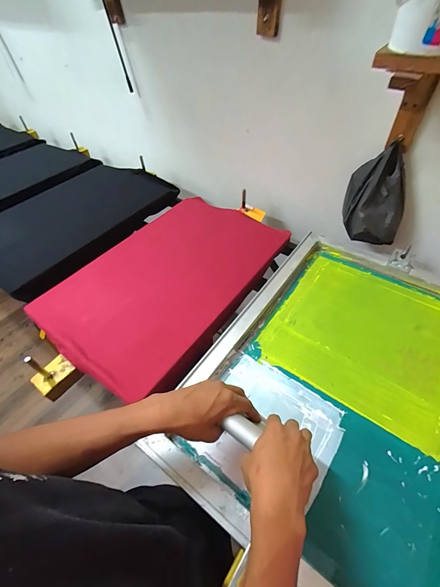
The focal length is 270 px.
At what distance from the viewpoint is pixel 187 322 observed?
25.69 inches

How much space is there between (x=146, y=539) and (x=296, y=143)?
5.039ft

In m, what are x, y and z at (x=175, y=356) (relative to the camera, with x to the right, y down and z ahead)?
(-0.099, 0.139, 0.599)

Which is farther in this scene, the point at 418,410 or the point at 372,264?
the point at 372,264

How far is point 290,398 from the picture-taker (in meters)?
0.488

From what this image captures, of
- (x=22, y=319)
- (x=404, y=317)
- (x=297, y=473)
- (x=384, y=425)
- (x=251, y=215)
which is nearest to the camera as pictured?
(x=297, y=473)

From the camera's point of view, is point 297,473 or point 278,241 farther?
point 278,241

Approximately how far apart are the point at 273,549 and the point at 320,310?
1.496 ft

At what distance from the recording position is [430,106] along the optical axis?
1.869ft

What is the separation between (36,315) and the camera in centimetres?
64.9

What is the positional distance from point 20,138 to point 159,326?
1.656 meters

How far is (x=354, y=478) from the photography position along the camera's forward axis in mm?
408

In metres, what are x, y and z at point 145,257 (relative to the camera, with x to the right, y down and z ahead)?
(-0.208, -0.099, 0.757)

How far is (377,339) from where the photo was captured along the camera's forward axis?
56.3 centimetres

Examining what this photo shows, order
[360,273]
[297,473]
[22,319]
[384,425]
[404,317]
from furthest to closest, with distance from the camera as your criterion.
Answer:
[22,319], [360,273], [404,317], [384,425], [297,473]

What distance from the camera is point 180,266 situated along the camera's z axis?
75.7 cm

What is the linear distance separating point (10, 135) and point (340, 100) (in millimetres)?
1766

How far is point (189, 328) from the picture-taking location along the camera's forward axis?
0.636 metres

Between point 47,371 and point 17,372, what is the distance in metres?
1.240

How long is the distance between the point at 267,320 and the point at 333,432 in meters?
0.243

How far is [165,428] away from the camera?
1.072 feet

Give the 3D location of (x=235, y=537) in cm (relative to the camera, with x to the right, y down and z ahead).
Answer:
(2.0, 31.3, 35.0)

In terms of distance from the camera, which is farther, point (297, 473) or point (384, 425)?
point (384, 425)
